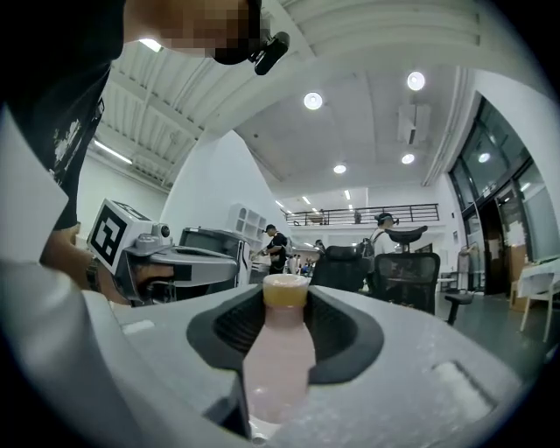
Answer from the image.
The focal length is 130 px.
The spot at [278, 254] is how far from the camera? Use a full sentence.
Looking through the camera, the spot at [278, 254] is about 2.53 m away.
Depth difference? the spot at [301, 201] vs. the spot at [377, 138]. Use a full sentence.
The difference in camera distance, the spot at [301, 201] minus the spot at [377, 138], is 3.98 m.
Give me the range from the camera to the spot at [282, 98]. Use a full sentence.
The spot at [282, 98] appears at a camera distance of 1.02 m.
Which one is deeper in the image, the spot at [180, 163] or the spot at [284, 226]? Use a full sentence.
Between the spot at [180, 163] and the spot at [284, 226], the one that lies farther from the camera is the spot at [284, 226].
